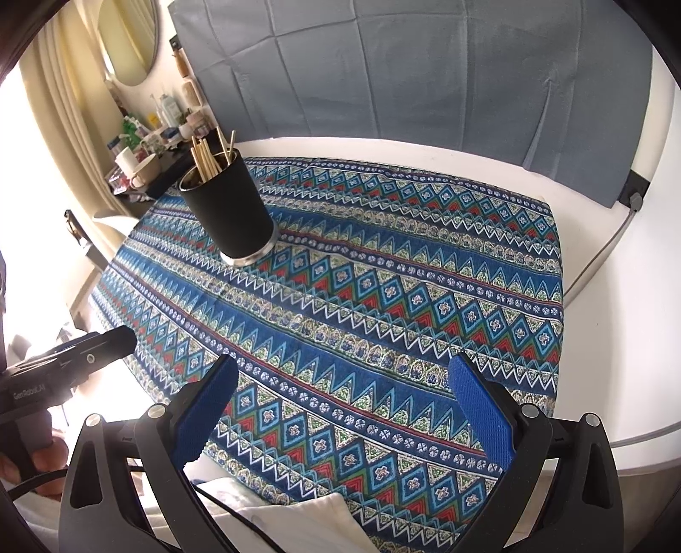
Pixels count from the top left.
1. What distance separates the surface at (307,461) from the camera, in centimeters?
about 24.2 cm
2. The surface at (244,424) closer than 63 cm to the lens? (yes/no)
yes
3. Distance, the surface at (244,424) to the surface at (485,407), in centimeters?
about 29.4 cm
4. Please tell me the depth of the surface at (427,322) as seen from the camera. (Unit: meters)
about 0.309 m
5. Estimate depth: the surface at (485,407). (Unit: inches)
about 3.0 in
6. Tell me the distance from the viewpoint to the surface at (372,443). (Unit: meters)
about 0.244 m
